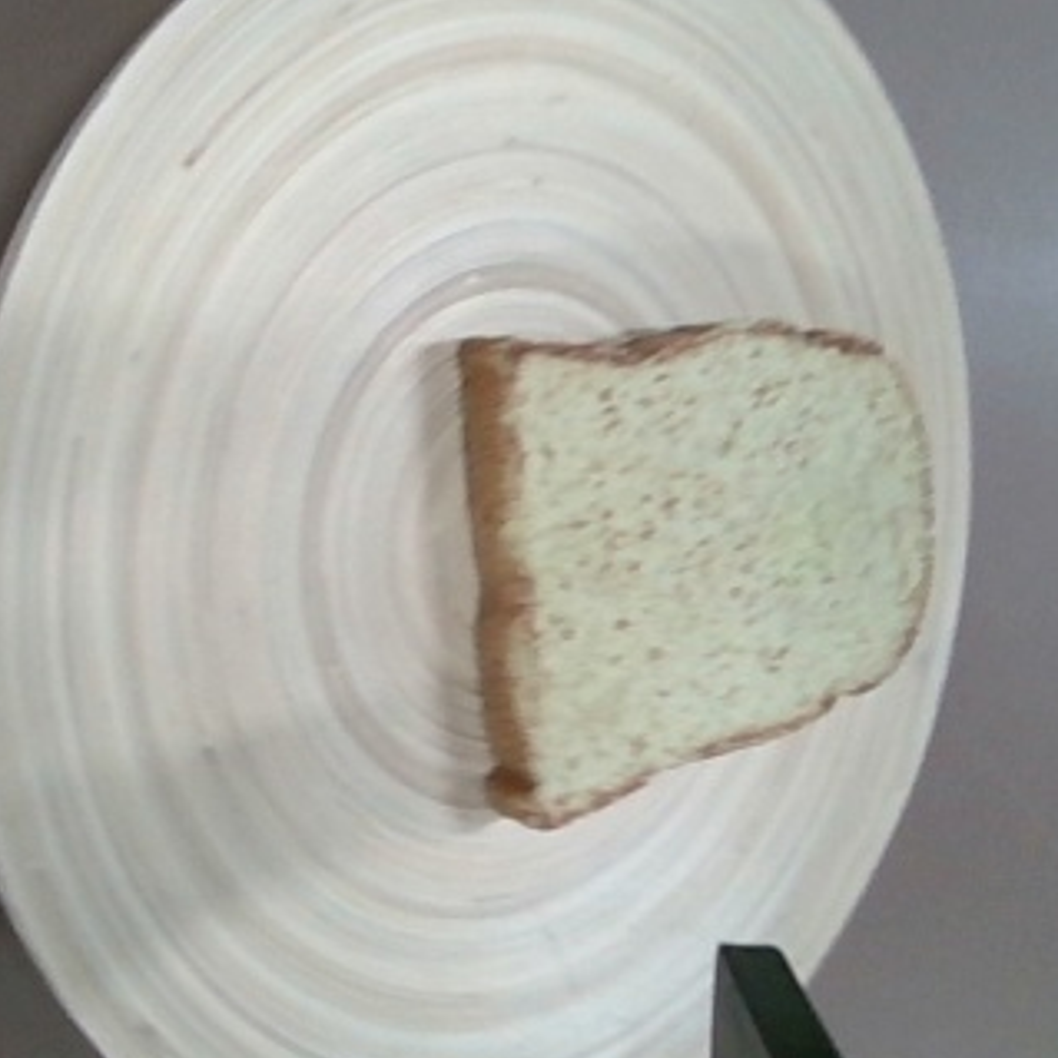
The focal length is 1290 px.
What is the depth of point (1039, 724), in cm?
53.1
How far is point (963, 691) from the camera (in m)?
0.49
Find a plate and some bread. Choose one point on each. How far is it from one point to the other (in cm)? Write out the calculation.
Plate: at (505, 87), depth ≈ 28.8 cm
Bread: at (704, 502), depth ≈ 32.8 cm
Offset across the image ≈ 10.6 cm
Depth offset = 32.8 - 28.8 = 4.0 cm
Straight-line distance = √(offset across the image² + depth offset²) = √(10.6² + 4.0²) = 11.3 cm
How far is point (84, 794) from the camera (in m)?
0.23
